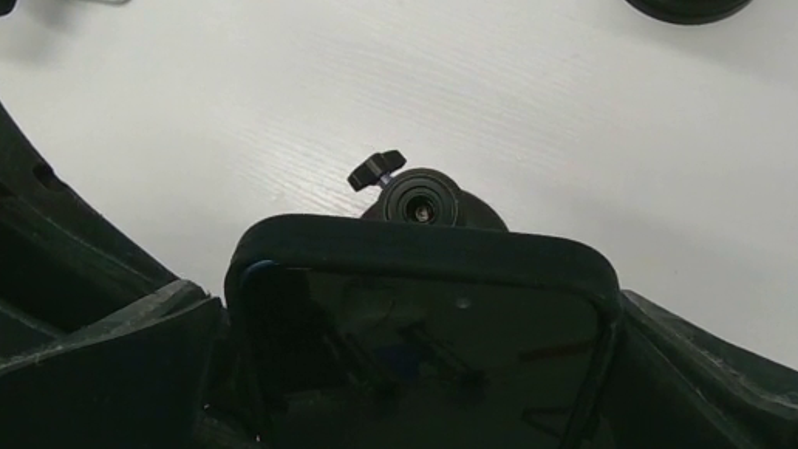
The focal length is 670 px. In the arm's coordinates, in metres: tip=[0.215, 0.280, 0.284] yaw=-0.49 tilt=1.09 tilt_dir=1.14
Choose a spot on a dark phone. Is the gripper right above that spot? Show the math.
Dark phone: pixel (427, 335)
Where the gripper would land: (399, 298)
Gap right in the picture ≈ 0.008 m
Gap up in the picture ≈ -0.009 m
Picture right, in the arm's axes = (cos(yaw), sin(yaw)) = (cos(-0.49), sin(-0.49)) = (0.882, -0.471)
Picture up, in the arm's axes = (-sin(yaw), cos(yaw)) = (0.471, 0.882)
Move = gap right * picture right + gap up * picture up = 0.008 * (0.882, -0.471) + (-0.009) * (0.471, 0.882) = (0.003, -0.012) m
New position = tip + move = (0.215, 0.280) + (0.003, -0.012) = (0.218, 0.268) m
Length of the move = sqrt(0.003^2 + (-0.012)^2) = 0.012 m
Lined up (within 0.02 m)? 0.012 < 0.02, so yes
